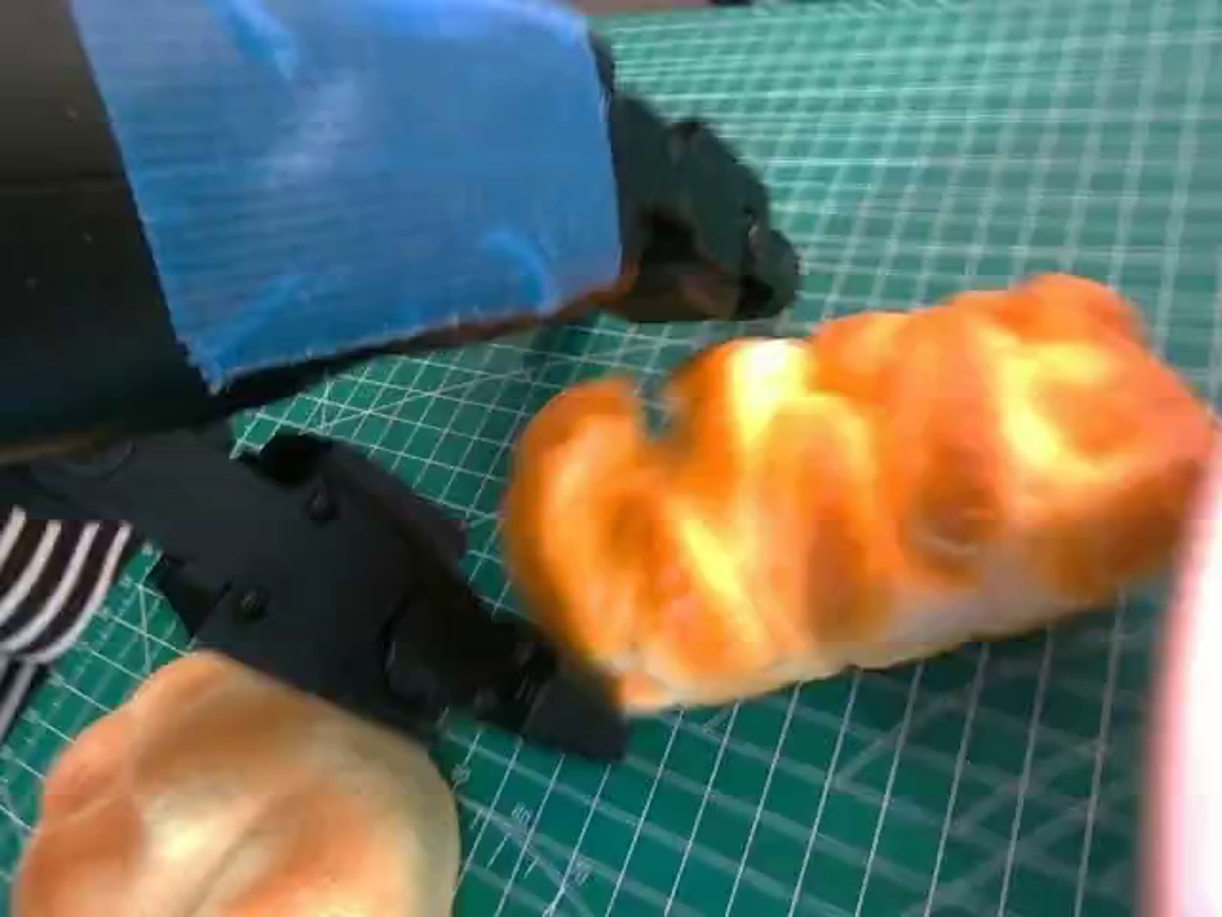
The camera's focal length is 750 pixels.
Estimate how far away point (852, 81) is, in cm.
21.9
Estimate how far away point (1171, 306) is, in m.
0.154
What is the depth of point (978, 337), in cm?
10.2
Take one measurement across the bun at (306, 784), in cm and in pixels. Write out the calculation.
Real span ~ 7.0 cm
Edge pixels: (46, 784), (447, 784)
Apparent span = 447 - 46 = 401 px
